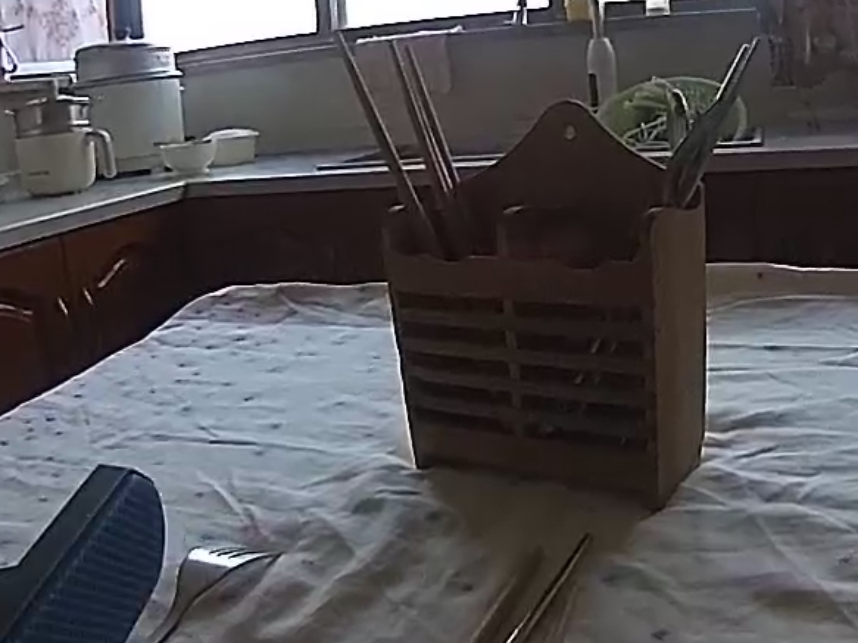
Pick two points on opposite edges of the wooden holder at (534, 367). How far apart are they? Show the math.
True span ≈ 15.7 cm
Edges: (392, 305), (705, 305)
Span in pixels = 705 - 392 = 313 px
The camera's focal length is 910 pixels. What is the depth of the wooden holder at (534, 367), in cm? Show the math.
Depth = focal length * true span / span in pixels = 910 * 15.7 / 313 = 45.6 cm
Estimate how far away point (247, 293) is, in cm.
82.9
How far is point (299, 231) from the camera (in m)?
1.626
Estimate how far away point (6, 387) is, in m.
1.195
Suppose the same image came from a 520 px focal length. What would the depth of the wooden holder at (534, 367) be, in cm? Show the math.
Depth = focal length * true span / span in pixels = 520 * 15.7 / 313 = 26.1 cm
